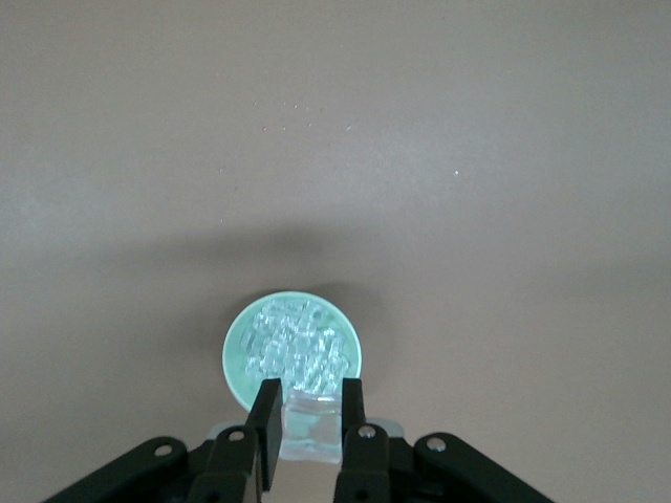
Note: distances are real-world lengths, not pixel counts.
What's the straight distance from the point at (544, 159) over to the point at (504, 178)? 4.6 centimeters
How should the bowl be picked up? Grip it gently by the rim and keep it level so the clear pieces don't spill.
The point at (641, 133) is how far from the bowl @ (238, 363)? 48.2 centimeters
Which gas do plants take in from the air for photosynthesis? Carbon dioxide
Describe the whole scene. A plain greyish-beige surface fills most of the view, with soft shadows and a few tiny bright specks on it. Near the bottom, a round mint-green bowl holds many clear, shiny pieces. Two black gripper fingers come in from the lower edge, with a transparent object between them.
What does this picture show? A black gripper reaches toward a clear object beside a pale green bowl filled with clear, ice-like pieces on a plain greyish surface.
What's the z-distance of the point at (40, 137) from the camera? 41.4 centimeters
